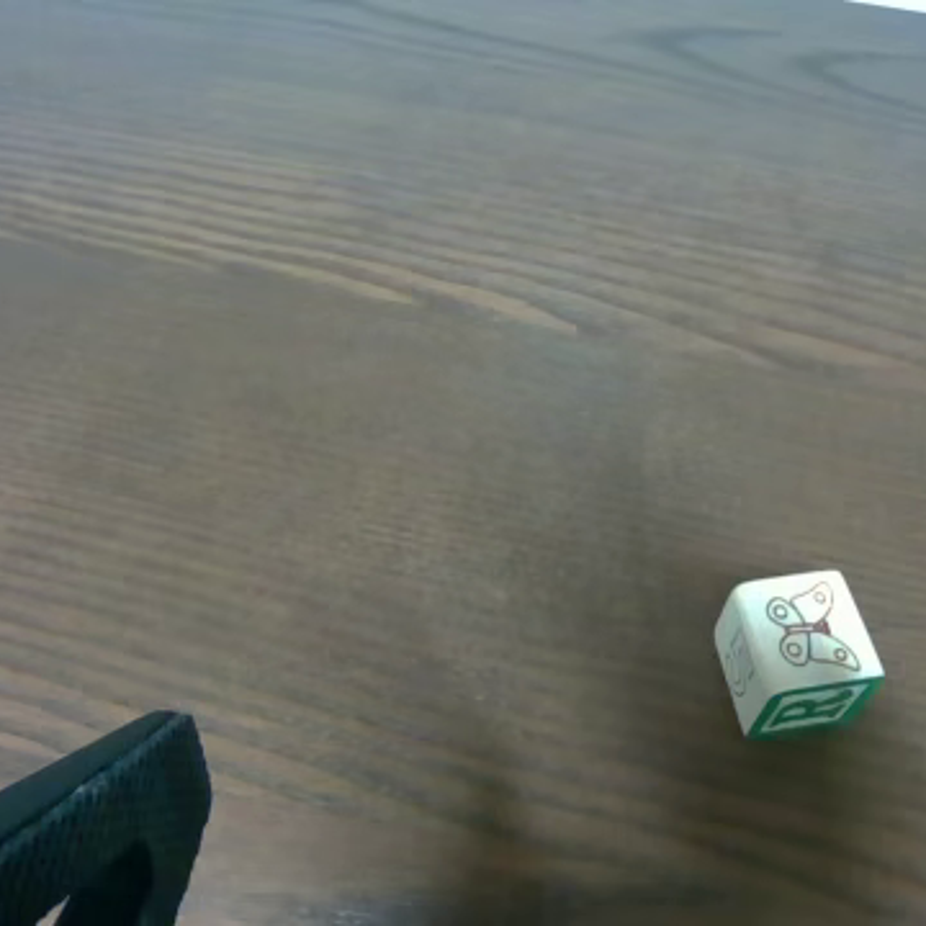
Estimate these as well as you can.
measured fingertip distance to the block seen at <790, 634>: 121 millimetres
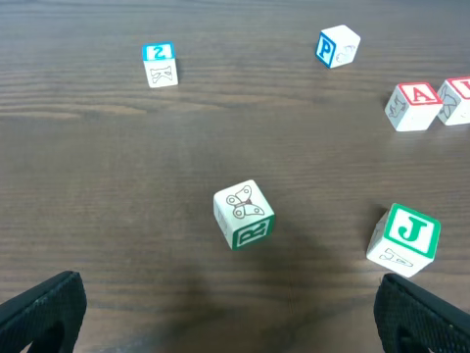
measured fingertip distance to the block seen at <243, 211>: 106 millimetres
